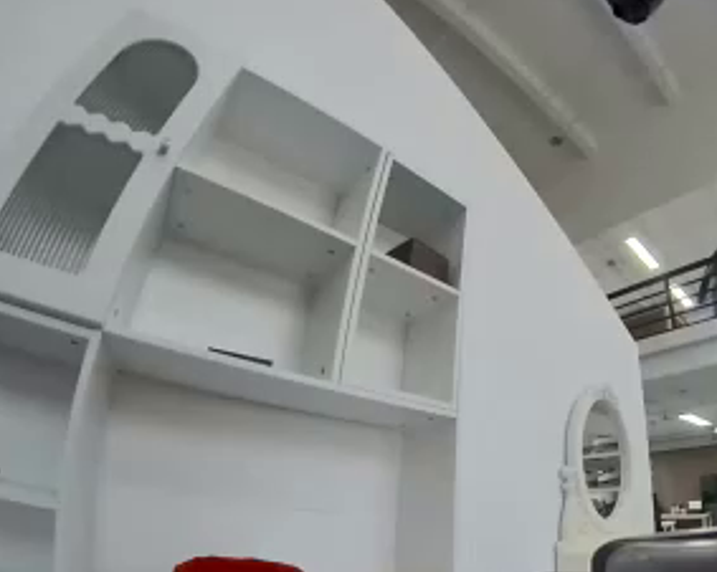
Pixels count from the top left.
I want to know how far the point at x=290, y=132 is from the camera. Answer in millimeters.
around 1006 millimeters

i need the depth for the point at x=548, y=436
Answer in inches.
around 48.4 inches

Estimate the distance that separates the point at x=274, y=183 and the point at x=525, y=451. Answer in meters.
around 1.140 meters

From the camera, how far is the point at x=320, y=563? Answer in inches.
around 30.3 inches

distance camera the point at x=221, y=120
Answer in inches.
around 39.0 inches

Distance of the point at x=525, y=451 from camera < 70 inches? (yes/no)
yes

